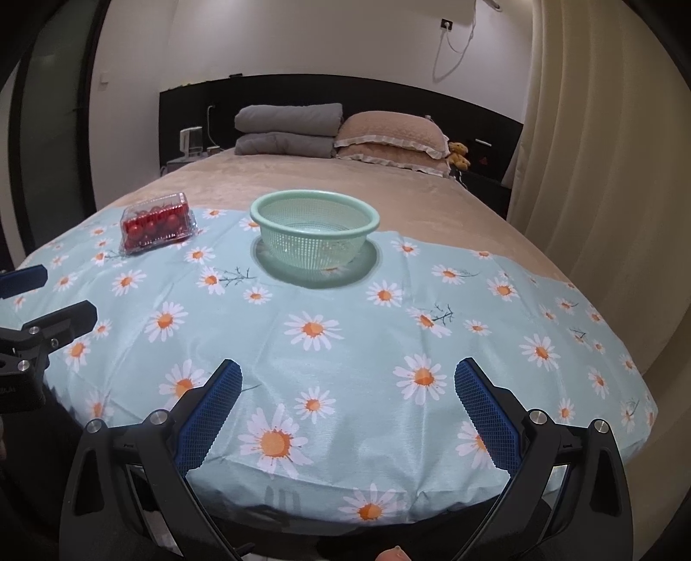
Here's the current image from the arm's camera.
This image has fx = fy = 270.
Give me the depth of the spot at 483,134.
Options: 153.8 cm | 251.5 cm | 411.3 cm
153.8 cm
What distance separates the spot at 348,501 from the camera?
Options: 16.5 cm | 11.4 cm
16.5 cm
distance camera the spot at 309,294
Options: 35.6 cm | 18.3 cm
35.6 cm
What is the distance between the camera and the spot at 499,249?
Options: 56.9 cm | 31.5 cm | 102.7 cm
56.9 cm
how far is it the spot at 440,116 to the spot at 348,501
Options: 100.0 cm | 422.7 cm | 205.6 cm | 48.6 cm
205.6 cm
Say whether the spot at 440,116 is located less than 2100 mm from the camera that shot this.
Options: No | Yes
Yes
